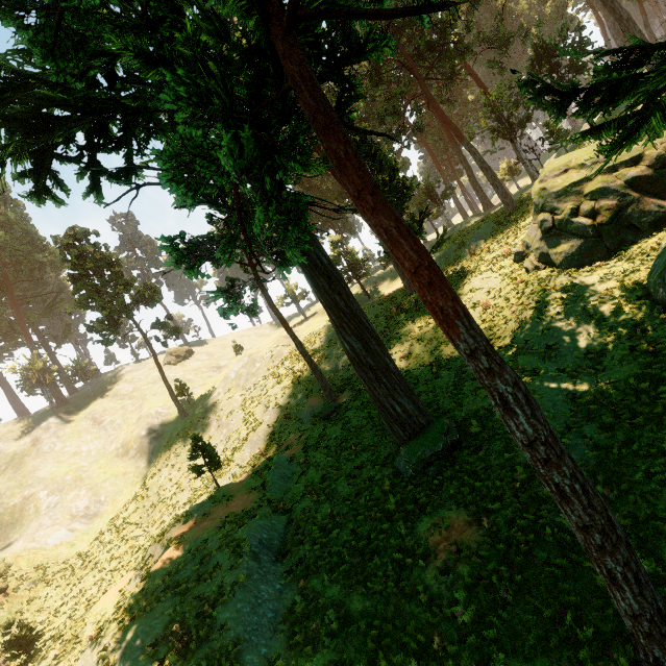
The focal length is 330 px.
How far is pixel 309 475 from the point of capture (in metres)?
17.0

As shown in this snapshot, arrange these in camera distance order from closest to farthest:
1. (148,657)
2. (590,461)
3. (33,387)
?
1. (590,461)
2. (148,657)
3. (33,387)

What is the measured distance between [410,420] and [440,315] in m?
9.08

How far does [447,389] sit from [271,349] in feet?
87.4

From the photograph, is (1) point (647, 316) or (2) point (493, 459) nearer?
(2) point (493, 459)

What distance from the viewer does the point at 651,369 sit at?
36.7 feet

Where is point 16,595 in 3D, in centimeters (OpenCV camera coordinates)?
(-2339, 1936, 2469)

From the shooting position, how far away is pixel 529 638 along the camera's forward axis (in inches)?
285

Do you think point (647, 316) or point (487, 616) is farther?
point (647, 316)

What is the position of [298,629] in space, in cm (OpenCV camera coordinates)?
(-106, 909, 1027)

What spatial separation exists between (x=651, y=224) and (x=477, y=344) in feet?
51.7

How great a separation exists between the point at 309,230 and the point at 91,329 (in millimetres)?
37190

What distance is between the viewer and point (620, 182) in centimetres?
1529

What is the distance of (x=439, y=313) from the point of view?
6047mm

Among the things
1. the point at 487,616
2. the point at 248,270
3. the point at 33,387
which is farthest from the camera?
the point at 33,387

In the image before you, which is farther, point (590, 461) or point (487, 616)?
point (590, 461)

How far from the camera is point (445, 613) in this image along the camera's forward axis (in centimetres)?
840

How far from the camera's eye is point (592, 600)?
7448 millimetres

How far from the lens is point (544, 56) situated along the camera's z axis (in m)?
32.2

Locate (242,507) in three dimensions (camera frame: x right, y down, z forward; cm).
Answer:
(-448, 858, 1649)

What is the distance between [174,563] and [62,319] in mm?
72153

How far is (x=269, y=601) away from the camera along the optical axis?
11.4 meters

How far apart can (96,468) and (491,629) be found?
4430cm
